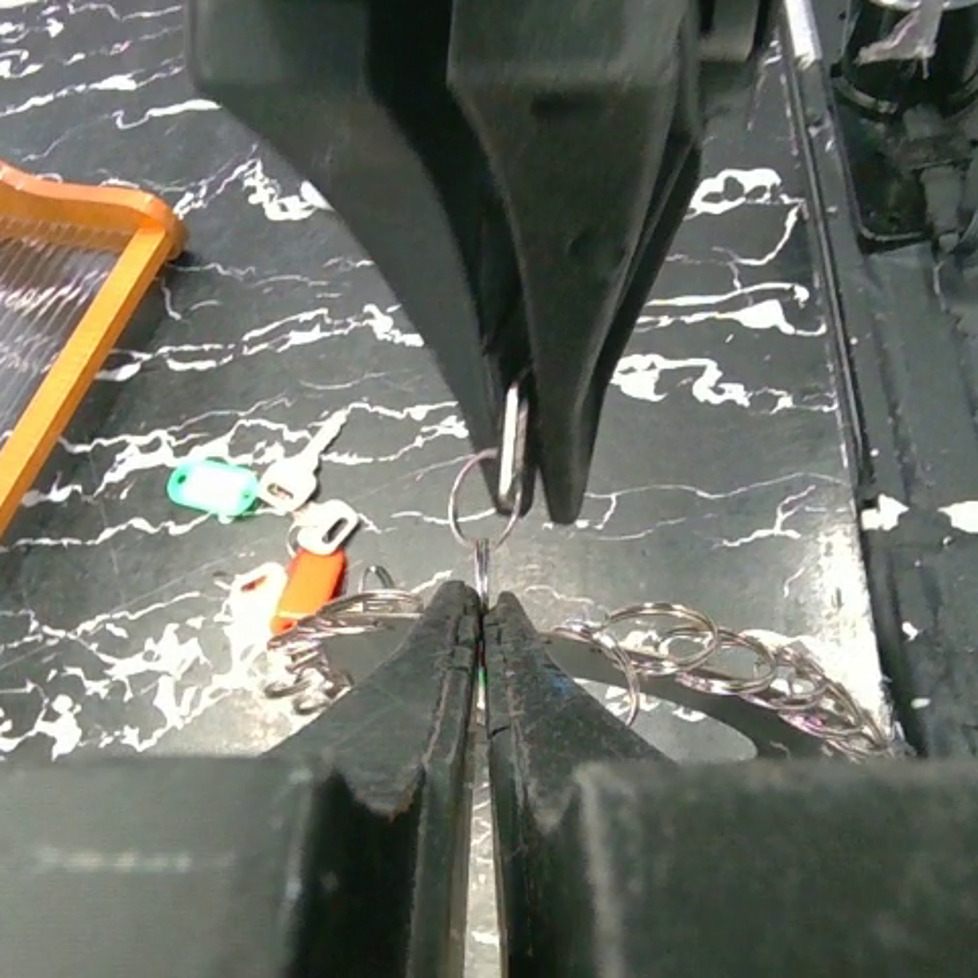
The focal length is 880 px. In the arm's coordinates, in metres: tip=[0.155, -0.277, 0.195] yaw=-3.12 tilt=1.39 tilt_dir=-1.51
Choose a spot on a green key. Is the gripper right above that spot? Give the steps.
Green key: at (212, 487)
Where the gripper would land: (588, 797)
Offset right in the picture ≈ -0.160 m
Offset up in the picture ≈ 0.137 m
Picture right, in the arm's axes = (cos(yaw), sin(yaw)) = (cos(-3.12), sin(-3.12)) = (-1.000, -0.022)
Picture up, in the arm's axes = (-sin(yaw), cos(yaw)) = (0.022, -1.000)
Move = offset right * picture right + offset up * picture up = -0.160 * (-1.000, -0.022) + 0.137 * (0.022, -1.000) = (0.163, -0.133) m
New position = tip + move = (0.155, -0.277) + (0.163, -0.133) = (0.318, -0.410) m
Distance to move = sqrt(0.163^2 + (-0.133)^2) = 0.210 m
Lined up (within 0.02 m)? 0.210 >= 0.02, so no
